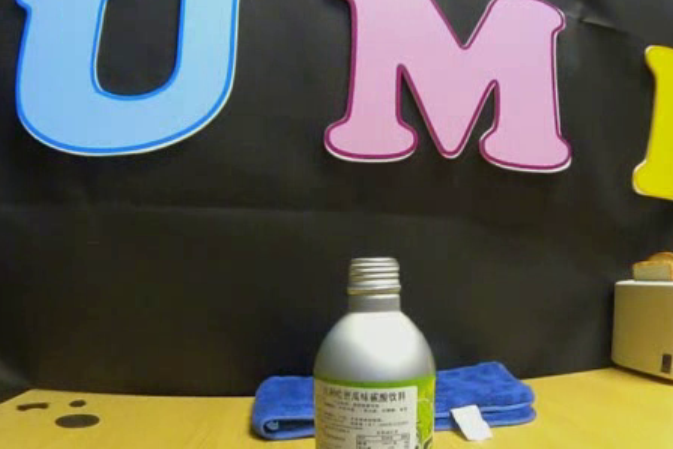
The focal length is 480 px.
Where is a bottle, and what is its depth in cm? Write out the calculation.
Location: (370, 359)
Endpoints: (314, 415), (433, 415)
Span in the image = 433 - 314 = 119 px
True span ~ 5.9 cm
Depth = focal length * true span / span in the image = 480 * 5.9 / 119 = 23.8 cm
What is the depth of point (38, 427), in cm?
46.7
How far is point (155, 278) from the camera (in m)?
0.575
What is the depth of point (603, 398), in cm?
52.9
